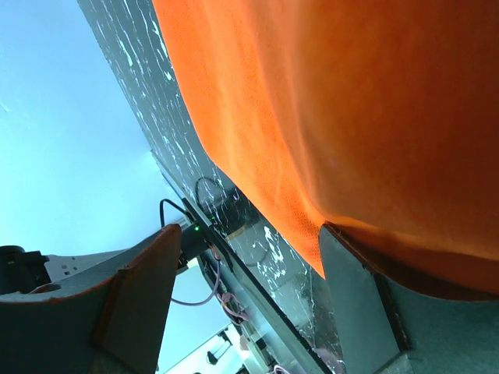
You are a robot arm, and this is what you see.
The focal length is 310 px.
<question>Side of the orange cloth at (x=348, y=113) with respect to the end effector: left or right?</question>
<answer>right</answer>
